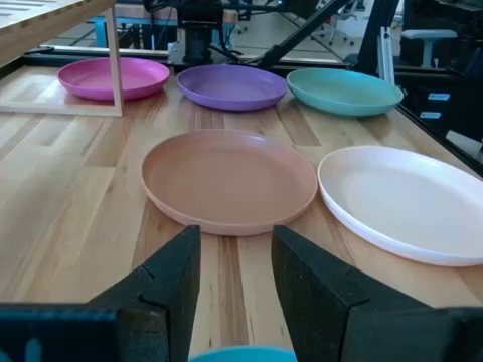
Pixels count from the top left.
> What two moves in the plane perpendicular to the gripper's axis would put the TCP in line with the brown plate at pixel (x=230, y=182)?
1 cm right, 7 cm down
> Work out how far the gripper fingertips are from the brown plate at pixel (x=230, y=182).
about 26 cm
